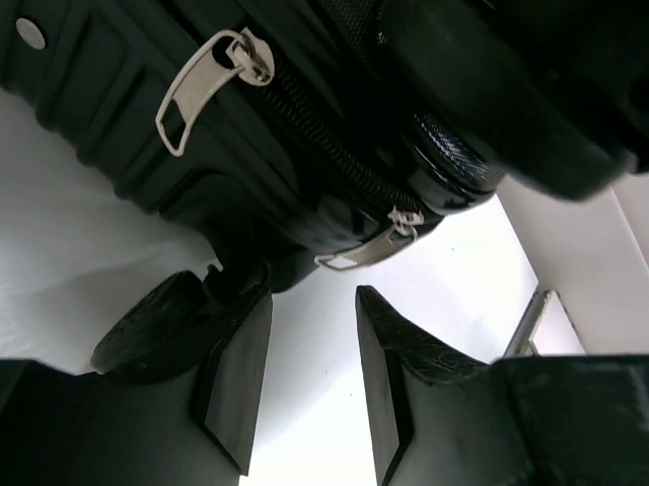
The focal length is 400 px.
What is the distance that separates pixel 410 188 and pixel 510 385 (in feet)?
0.349

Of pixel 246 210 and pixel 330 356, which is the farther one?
pixel 330 356

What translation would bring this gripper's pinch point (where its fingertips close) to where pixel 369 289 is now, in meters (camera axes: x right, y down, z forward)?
(0.020, -0.003, -0.016)

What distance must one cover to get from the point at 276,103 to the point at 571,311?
27.89 inches

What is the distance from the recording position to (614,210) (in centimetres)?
58.2

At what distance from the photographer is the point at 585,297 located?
0.644 metres

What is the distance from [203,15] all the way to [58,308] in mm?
125

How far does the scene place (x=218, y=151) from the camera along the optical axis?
0.142 meters

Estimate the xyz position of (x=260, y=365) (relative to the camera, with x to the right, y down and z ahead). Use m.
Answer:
(-0.021, 0.036, 0.124)

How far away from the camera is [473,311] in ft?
1.358

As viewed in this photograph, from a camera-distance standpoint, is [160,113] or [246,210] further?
[246,210]

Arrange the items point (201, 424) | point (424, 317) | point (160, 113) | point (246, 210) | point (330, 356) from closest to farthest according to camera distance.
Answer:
point (201, 424)
point (160, 113)
point (246, 210)
point (330, 356)
point (424, 317)

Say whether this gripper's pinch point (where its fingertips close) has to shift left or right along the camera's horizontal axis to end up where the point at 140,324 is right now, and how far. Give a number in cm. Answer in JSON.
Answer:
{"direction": "left", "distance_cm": 6.8}

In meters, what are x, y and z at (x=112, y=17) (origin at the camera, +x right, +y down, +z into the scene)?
(-0.065, -0.070, 0.119)

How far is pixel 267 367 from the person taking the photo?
0.217 metres

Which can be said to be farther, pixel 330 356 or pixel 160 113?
pixel 330 356

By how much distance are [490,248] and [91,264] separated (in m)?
0.466

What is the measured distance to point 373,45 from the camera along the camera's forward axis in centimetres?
10.8

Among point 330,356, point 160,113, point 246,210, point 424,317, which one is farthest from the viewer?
point 424,317

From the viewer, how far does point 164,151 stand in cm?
15.3

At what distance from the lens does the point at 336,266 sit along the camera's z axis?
0.176m

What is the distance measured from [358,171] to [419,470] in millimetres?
88

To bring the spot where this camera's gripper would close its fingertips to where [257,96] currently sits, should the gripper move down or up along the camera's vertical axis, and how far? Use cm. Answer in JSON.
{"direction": "up", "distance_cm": 6.1}

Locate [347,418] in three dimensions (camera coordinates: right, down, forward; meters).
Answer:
(0.012, 0.104, 0.242)

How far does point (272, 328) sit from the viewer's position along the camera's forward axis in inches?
9.01

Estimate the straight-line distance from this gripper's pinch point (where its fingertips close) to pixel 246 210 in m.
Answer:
0.048

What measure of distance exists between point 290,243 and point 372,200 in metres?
0.059
